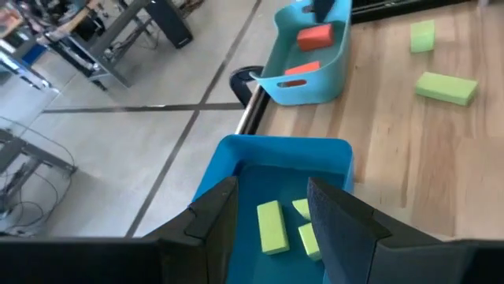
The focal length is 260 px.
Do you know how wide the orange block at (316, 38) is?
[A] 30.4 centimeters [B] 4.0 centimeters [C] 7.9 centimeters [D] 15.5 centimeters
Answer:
[B]
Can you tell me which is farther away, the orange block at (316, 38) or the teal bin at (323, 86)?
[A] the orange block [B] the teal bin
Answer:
[A]
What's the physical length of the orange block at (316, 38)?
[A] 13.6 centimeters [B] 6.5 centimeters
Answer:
[B]
